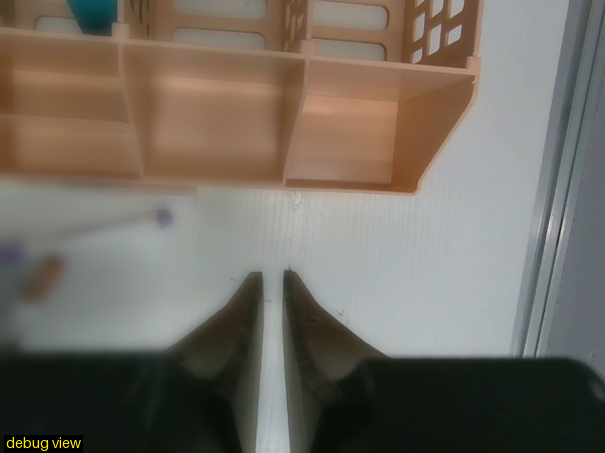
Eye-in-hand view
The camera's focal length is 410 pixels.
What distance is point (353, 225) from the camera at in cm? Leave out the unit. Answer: 29.3
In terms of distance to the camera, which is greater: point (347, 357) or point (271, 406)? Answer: point (271, 406)
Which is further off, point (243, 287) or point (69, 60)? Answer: point (69, 60)
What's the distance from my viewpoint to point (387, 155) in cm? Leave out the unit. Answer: 28.6
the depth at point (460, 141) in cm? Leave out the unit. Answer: 30.0
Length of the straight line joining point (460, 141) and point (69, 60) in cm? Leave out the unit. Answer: 25.4
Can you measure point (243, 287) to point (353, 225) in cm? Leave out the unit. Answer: 18.2
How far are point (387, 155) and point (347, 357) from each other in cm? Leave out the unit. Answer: 23.2
